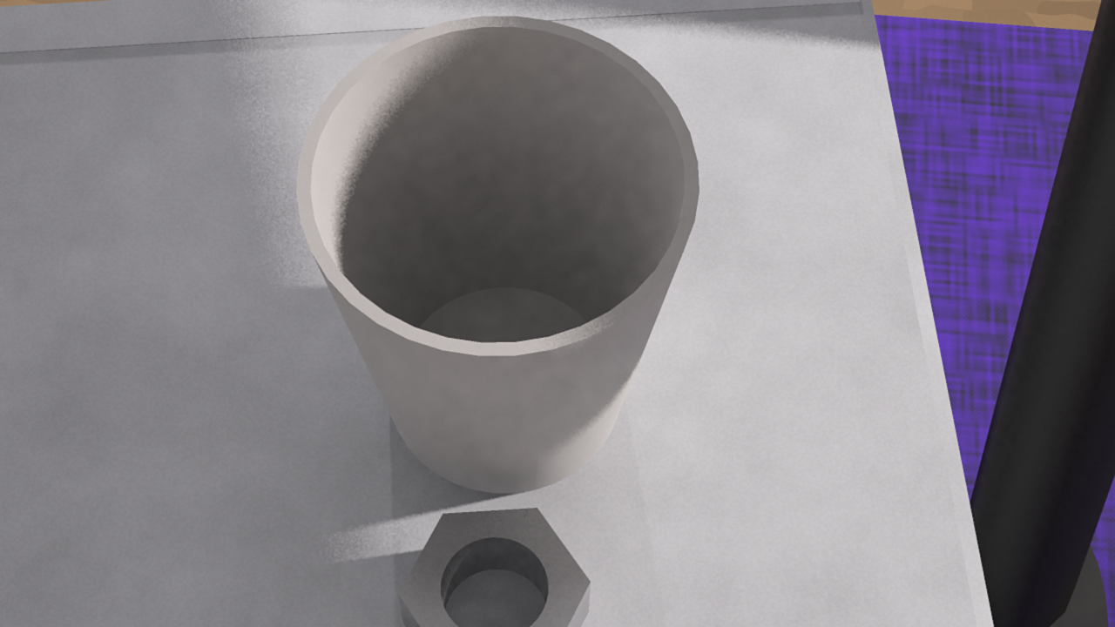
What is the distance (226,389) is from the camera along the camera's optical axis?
1.630 ft

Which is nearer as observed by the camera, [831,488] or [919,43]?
[831,488]

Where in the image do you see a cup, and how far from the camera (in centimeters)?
(499,237), 49.0 centimeters

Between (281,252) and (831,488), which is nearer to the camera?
(831,488)

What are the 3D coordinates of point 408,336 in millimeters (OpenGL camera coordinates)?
(-30, -5, -393)

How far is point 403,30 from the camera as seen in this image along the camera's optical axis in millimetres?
551

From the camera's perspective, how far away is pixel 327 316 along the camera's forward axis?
507 millimetres

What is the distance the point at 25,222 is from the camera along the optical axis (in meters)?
0.520

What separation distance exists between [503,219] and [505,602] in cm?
9.4

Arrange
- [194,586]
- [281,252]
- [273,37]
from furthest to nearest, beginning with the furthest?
[273,37] > [281,252] > [194,586]

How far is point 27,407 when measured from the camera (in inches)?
19.44

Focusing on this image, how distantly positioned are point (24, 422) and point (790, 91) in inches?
8.79

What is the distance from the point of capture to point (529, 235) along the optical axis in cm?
48.9

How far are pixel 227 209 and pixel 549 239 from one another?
93 mm

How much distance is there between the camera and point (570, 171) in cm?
46.4

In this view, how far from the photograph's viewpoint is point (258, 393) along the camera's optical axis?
496mm

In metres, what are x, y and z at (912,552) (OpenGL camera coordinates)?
(0.087, -0.058, -0.477)

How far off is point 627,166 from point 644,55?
10.9 centimetres
